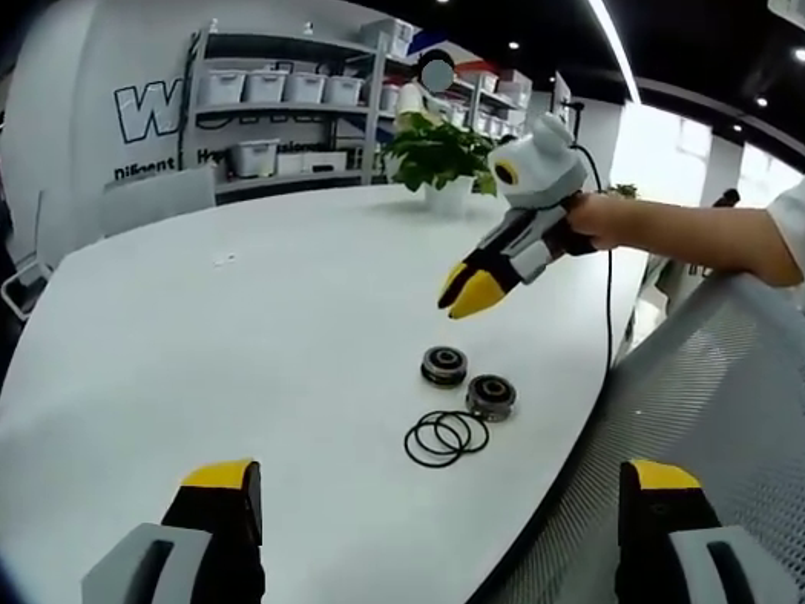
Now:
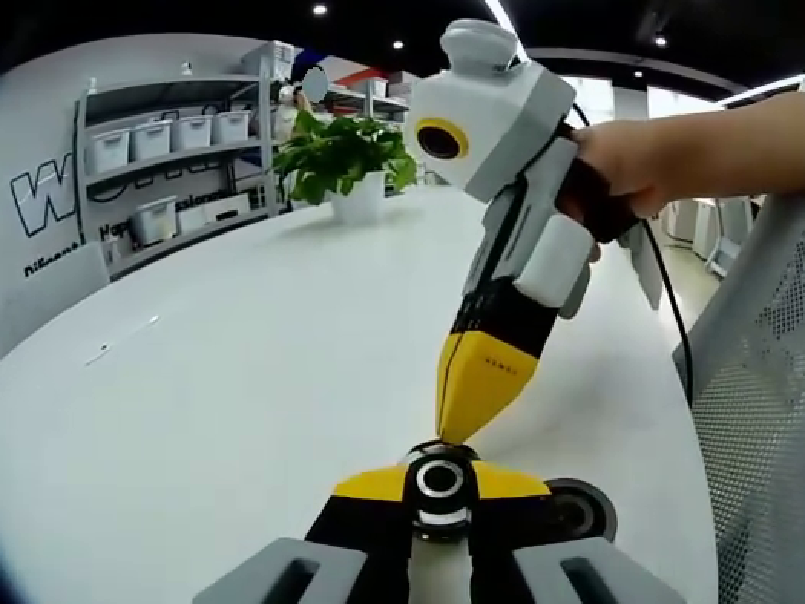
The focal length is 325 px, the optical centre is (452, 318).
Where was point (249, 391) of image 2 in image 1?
[355, 306]
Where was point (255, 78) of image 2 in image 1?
[372, 50]
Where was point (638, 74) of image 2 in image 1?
[738, 128]
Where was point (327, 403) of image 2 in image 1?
[400, 322]
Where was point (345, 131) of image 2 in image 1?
[448, 137]
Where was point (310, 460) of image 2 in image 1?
[386, 342]
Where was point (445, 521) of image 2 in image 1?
[441, 373]
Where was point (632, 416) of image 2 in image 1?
[558, 376]
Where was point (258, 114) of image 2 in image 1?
[370, 83]
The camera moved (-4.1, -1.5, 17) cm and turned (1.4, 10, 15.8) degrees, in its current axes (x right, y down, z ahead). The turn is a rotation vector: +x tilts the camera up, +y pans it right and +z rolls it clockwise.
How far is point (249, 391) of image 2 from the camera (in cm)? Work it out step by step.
In image 1: (355, 306)
Lens distortion: too large to triangulate
Depth by eye ≈ 19.1 cm
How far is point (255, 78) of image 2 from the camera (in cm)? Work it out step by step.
In image 1: (372, 50)
Lens distortion: too large to triangulate
Depth by eye ≈ 157.2 cm
